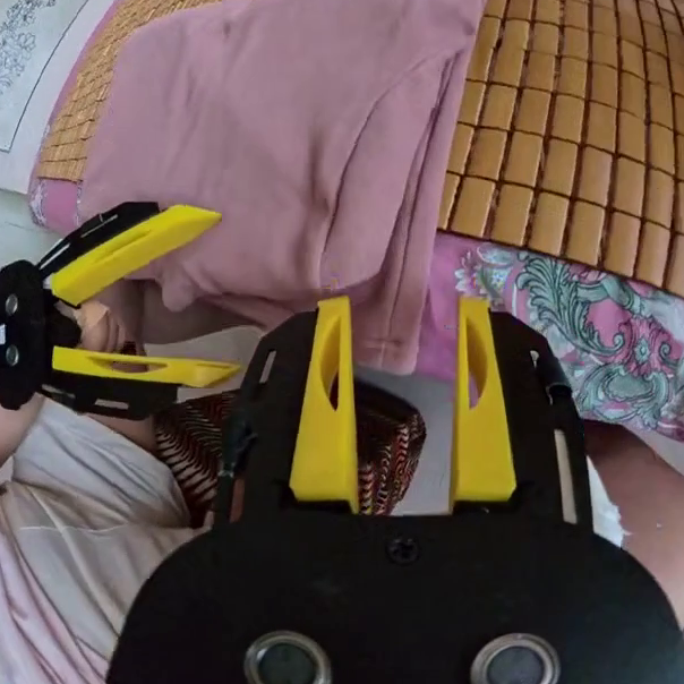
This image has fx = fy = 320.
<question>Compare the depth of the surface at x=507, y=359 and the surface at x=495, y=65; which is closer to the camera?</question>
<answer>The surface at x=507, y=359 and the surface at x=495, y=65 differ in depth, and the closer of them is the surface at x=507, y=359.</answer>
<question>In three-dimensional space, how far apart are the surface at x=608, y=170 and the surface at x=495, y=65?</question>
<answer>Straight-line distance, the surface at x=608, y=170 to the surface at x=495, y=65: 12.3 centimeters.</answer>
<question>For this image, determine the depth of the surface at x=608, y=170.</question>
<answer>The surface at x=608, y=170 appears at a camera distance of 14.2 centimeters.</answer>
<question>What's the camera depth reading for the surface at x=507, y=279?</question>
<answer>The surface at x=507, y=279 appears at a camera distance of 18.0 centimeters.</answer>
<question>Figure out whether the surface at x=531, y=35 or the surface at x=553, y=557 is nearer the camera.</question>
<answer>Comparing the surface at x=553, y=557 with the surface at x=531, y=35, the nearer to the camera is the surface at x=553, y=557.</answer>
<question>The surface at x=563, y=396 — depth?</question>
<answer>The z-distance from the camera to the surface at x=563, y=396 is 6.9 centimeters.</answer>
